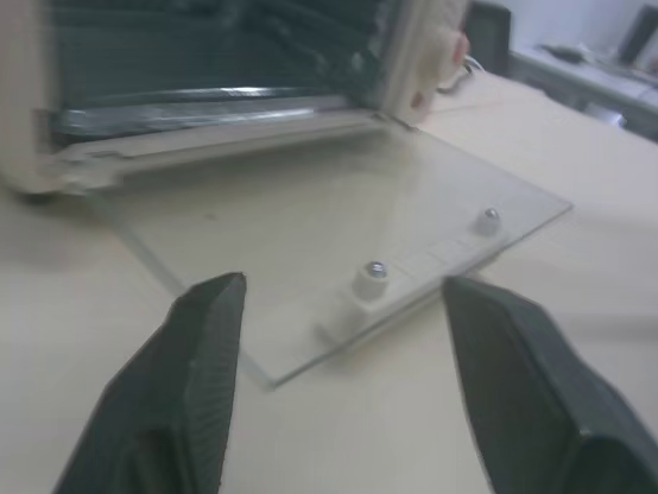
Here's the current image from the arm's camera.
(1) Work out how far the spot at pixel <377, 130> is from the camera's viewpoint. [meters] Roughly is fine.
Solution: 0.37m
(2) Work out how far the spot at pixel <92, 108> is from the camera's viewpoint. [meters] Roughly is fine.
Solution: 0.22m
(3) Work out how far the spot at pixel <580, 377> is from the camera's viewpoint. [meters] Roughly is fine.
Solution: 0.07m
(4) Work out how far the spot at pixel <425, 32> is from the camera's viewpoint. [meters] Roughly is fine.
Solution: 0.34m
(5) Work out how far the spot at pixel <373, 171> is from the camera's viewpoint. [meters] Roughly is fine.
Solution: 0.32m
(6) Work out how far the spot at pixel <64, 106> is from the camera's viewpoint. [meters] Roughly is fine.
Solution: 0.21m
